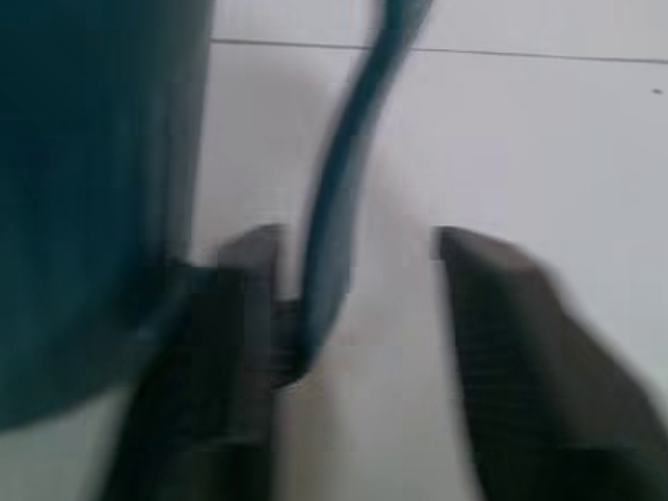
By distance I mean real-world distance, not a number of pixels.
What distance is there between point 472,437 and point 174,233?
50mm

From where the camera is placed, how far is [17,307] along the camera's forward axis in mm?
81

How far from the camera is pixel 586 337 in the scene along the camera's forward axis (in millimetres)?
73

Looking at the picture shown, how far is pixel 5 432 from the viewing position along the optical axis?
93 millimetres

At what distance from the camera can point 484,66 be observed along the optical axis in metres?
0.23

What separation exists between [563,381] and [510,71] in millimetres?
187

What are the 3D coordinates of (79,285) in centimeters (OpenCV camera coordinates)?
(-3.3, 0.5, 8.4)

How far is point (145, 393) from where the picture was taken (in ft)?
0.21

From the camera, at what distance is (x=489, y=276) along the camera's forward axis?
8.1 cm

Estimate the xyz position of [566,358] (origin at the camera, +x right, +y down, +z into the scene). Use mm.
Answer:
(24, 11, 70)

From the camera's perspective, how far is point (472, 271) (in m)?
0.09

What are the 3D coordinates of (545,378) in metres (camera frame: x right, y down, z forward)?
(0.021, 0.013, 0.068)

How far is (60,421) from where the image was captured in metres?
0.10

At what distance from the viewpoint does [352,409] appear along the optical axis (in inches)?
3.83
